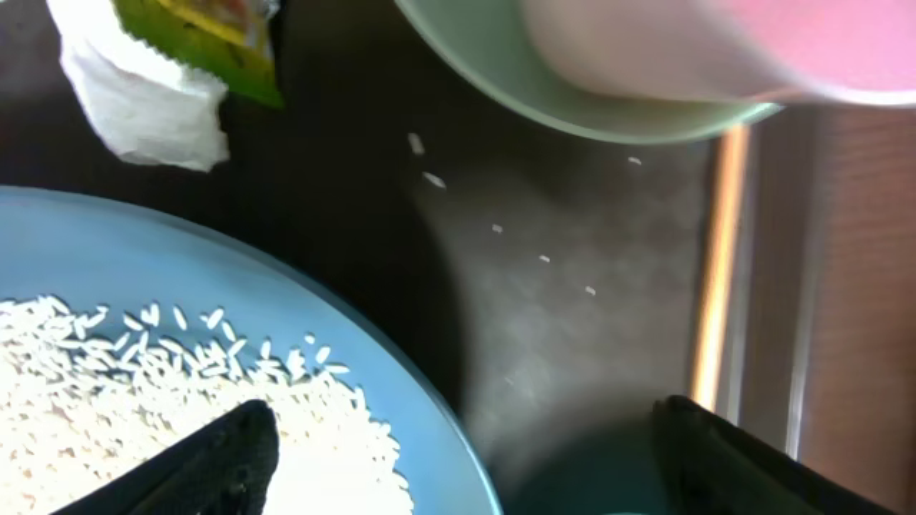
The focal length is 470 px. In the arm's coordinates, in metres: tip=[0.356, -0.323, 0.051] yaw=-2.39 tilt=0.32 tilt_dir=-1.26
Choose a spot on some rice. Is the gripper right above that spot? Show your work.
Rice: at (103, 405)
Where the gripper would land: (435, 339)
Error right in the image ≈ -0.097 m
Error up in the image ≈ -0.016 m
Image right, in the arm's axes = (cos(yaw), sin(yaw)) = (cos(-2.39), sin(-2.39)) = (-0.731, -0.683)
Image up, in the arm's axes = (-sin(yaw), cos(yaw)) = (0.683, -0.731)
Move = error right × image right + error up × image up = -0.097 × (-0.731, -0.683) + (-0.016) × (0.683, -0.731) = (0.060, 0.078) m
New position = tip + move = (0.356, -0.323) + (0.060, 0.078) = (0.416, -0.245) m
Length of the move = √(0.060² + 0.078²) = 0.098 m
Lined up (within 0.02 m)? 0.098 ≥ 0.02, so no
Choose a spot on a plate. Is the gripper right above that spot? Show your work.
Plate: at (96, 251)
Where the gripper would land: (435, 339)
Error right in the image ≈ -0.089 m
Error up in the image ≈ 0.031 m
Image right, in the arm's axes = (cos(yaw), sin(yaw)) = (cos(-2.39), sin(-2.39)) = (-0.731, -0.683)
Image up, in the arm's axes = (-sin(yaw), cos(yaw)) = (0.683, -0.731)
Move = error right × image right + error up × image up = -0.089 × (-0.731, -0.683) + 0.031 × (0.683, -0.731) = (0.086, 0.038) m
New position = tip + move = (0.356, -0.323) + (0.086, 0.038) = (0.442, -0.285) m
Length of the move = √(0.086² + 0.038²) = 0.094 m
Lined up (within 0.02 m)? 0.094 ≥ 0.02, so no
